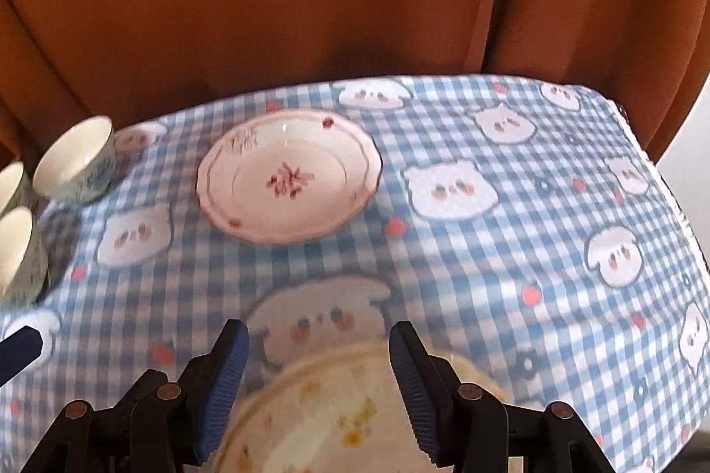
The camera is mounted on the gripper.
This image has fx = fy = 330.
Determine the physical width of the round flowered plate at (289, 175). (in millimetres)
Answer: 172
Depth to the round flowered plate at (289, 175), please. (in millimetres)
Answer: 324
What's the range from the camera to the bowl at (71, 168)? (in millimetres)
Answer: 333
